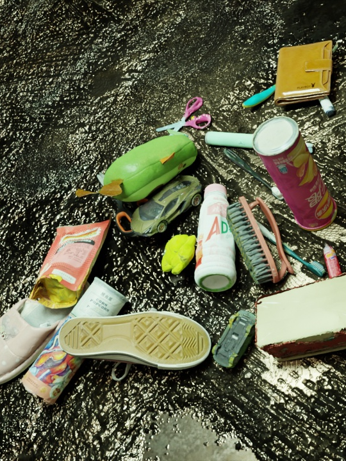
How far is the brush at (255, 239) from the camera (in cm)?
94.5
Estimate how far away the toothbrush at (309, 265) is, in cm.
96.5
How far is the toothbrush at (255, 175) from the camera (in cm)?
107.0
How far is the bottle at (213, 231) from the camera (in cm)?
100.2
